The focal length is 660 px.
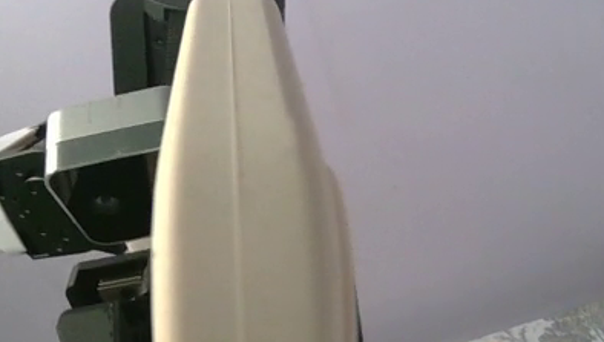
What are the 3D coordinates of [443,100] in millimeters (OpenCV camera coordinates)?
(150, -73, 737)

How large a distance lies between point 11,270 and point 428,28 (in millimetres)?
556

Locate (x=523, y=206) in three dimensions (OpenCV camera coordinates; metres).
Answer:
(0.254, 0.043, 0.784)

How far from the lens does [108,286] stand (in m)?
0.221

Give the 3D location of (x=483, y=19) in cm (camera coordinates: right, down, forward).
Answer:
(18.3, -15.2, 71.2)

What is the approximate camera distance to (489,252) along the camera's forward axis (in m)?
0.801

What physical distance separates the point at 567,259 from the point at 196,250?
82.7cm

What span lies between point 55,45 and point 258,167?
68.9 cm

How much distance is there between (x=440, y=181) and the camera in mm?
768

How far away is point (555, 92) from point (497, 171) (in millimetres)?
101

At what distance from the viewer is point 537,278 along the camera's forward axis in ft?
2.676

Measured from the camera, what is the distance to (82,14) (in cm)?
68.1

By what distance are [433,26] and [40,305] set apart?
22.24 inches

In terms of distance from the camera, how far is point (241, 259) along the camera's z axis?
58 mm

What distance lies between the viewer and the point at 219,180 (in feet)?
0.197

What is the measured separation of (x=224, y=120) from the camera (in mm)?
64

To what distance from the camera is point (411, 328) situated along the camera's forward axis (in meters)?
0.827
